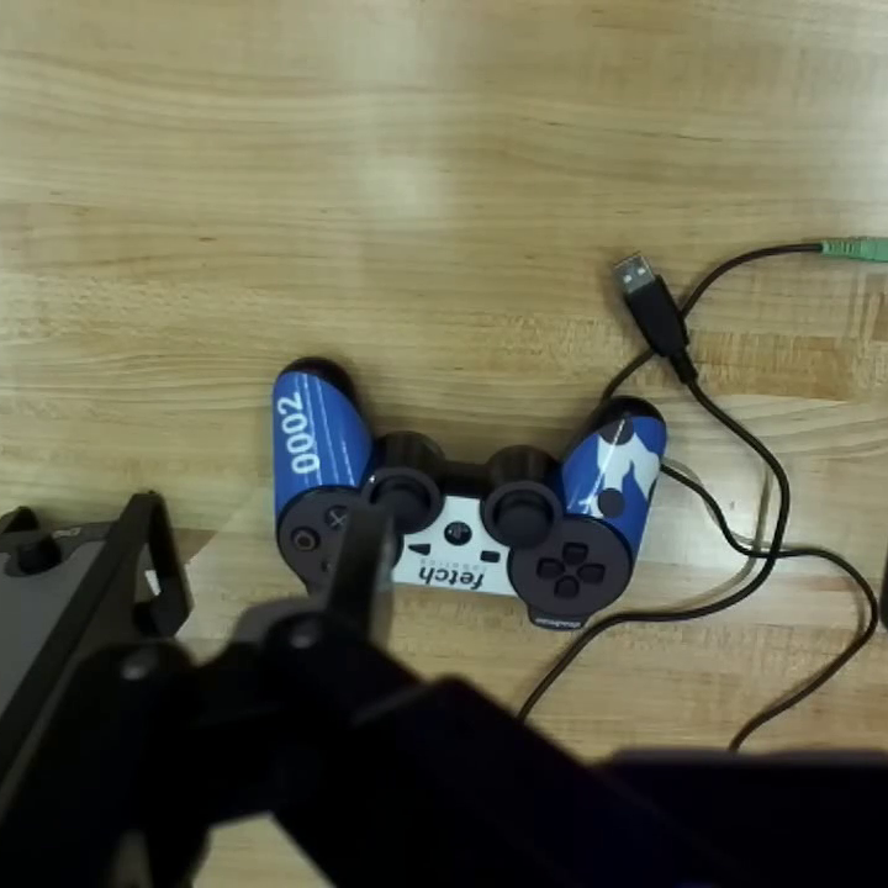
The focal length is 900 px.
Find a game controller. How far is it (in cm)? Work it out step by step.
Position in the image: (521, 522)
Edge pixels: (274, 473), (645, 520)
Apparent size = sqrt((645 - 274)^2 + (520 - 473)^2) = 374 px
Real size: about 14.0 cm
Distance = focal length * real size / apparent size = 900 * 14.0 / 374 = 33.7 cm
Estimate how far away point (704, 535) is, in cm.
39.3
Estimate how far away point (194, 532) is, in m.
0.392
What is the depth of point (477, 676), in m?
0.419
